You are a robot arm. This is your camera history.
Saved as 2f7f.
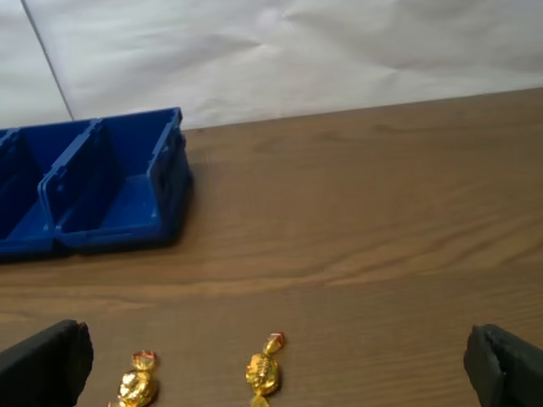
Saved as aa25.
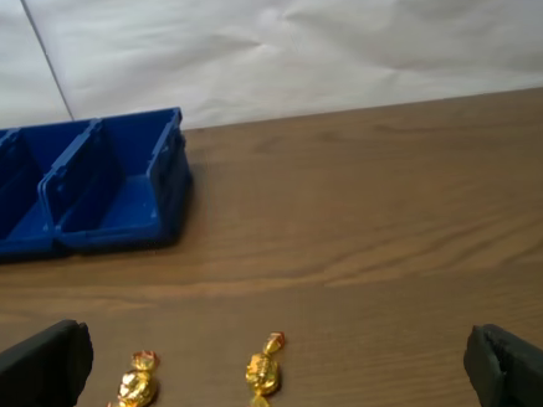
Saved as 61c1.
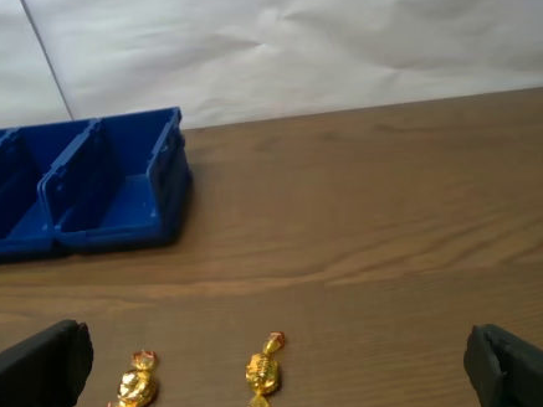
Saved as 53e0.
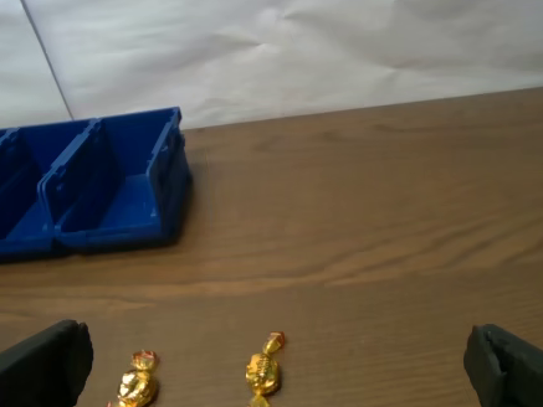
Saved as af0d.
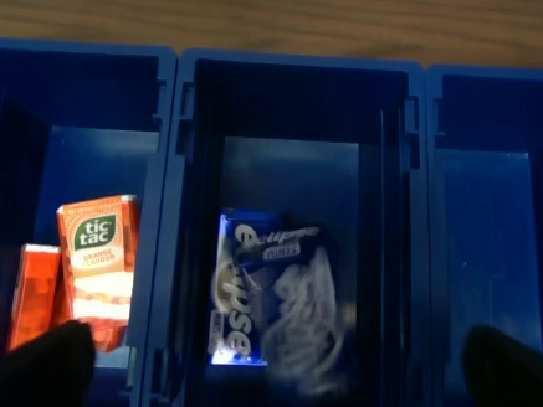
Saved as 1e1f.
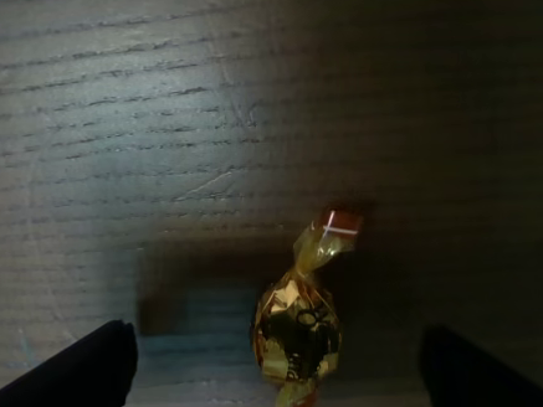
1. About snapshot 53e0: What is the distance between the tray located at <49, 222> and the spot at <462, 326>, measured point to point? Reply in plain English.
Straight line: 34.7 centimetres.
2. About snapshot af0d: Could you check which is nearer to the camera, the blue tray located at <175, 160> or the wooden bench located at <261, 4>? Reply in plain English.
Pretty sure it's the blue tray.
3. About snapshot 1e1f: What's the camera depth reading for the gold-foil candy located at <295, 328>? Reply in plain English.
Estimated at 9.0 centimetres.
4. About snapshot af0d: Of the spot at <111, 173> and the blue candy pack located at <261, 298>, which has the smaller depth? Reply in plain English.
Pretty sure it's the blue candy pack located at <261, 298>.
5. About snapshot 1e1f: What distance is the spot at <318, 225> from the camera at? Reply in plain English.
Close to 9.2 centimetres.
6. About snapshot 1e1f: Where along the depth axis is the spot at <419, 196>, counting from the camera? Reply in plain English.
Somewhere near 9.5 centimetres.
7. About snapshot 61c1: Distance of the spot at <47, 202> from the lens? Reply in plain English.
I'd estimate 35.7 centimetres.
